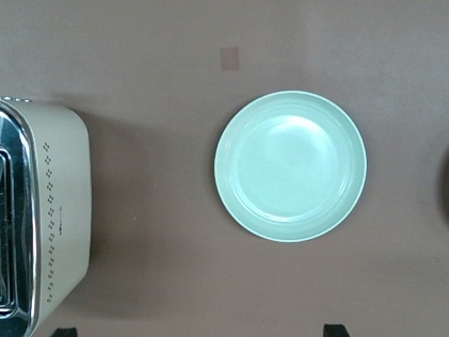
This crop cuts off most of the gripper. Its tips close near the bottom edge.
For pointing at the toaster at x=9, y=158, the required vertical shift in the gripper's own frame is up.
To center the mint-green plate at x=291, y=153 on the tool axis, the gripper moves 9.3 centimetres to the right and 6.3 centimetres up.
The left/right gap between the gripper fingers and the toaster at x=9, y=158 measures 19.2 centimetres to the left.
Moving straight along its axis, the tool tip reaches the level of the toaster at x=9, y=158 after 21.7 centimetres.
